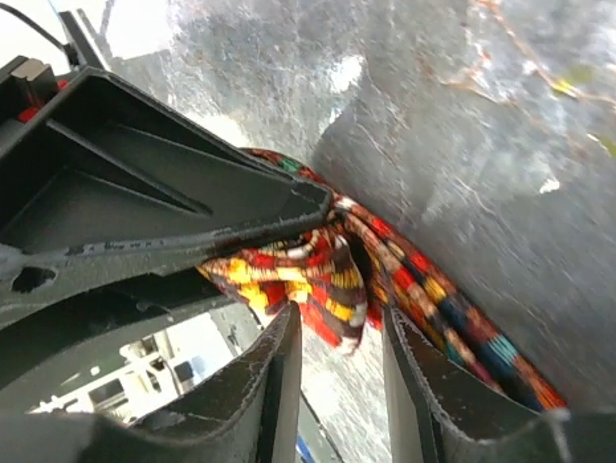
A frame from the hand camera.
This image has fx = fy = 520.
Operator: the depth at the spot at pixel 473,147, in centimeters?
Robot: 10.3cm
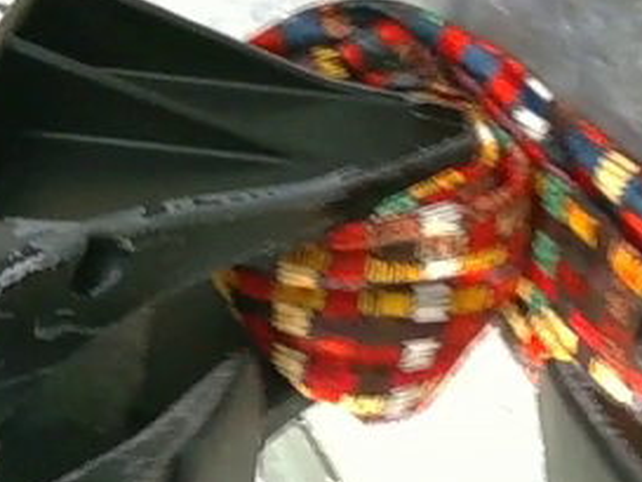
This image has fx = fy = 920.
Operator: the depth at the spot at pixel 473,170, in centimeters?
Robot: 15.9cm
